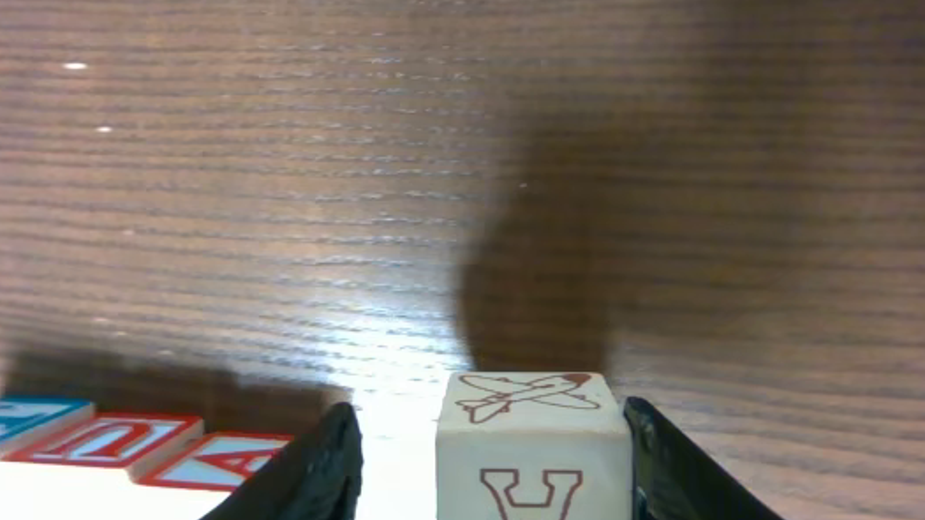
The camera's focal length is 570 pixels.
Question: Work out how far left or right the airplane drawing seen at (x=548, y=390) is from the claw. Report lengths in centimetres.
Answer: It's 1.3 centimetres to the right.

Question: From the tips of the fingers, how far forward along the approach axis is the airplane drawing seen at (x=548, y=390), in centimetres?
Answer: Around 1.1 centimetres to go.

